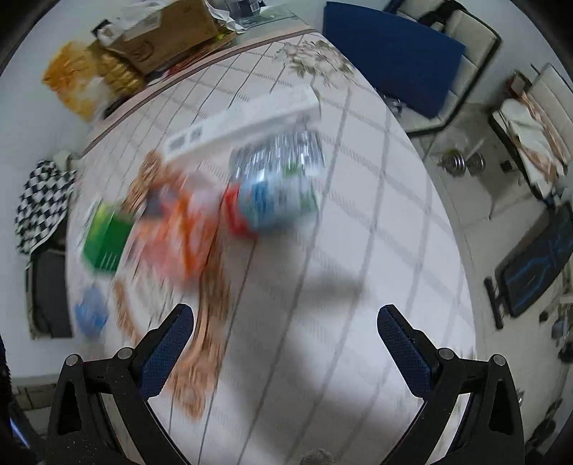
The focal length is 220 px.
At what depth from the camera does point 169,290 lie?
9.58 inches

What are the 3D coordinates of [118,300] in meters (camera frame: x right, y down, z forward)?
(-0.255, 0.088, 0.262)

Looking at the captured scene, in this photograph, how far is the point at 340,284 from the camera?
20.6 centimetres

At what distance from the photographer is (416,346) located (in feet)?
0.225

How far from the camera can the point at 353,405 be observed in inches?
7.00

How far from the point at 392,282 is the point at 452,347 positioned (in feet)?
0.359

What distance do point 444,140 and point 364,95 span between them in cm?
92.3

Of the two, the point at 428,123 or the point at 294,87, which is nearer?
the point at 294,87

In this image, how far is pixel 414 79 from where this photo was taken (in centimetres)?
42.3

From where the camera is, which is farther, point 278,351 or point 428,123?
point 428,123

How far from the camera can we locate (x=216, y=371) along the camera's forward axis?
214 millimetres

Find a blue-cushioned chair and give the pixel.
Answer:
(394,53)

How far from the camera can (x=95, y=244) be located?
0.196 metres

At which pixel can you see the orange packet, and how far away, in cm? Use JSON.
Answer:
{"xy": [178, 235], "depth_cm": 21.5}

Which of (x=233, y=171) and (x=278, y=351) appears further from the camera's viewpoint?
(x=233, y=171)

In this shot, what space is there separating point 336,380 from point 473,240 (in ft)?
3.550

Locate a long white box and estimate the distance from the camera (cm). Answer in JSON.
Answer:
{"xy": [243, 123], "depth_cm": 23.4}

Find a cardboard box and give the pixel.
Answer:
(168, 32)

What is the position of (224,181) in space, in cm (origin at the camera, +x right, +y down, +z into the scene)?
(-7.2, -7.5, 25.2)

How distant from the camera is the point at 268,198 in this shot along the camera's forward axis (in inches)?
8.32

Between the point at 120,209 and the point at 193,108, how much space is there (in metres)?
0.209
